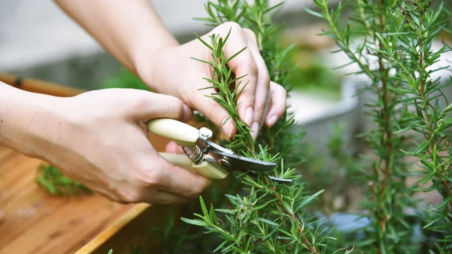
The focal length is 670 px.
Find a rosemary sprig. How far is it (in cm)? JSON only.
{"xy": [227, 93], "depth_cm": 56.2}
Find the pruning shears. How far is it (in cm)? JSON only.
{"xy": [205, 152], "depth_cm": 61.9}
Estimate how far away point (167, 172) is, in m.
0.638
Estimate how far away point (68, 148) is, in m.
0.631
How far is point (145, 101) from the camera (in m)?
0.609
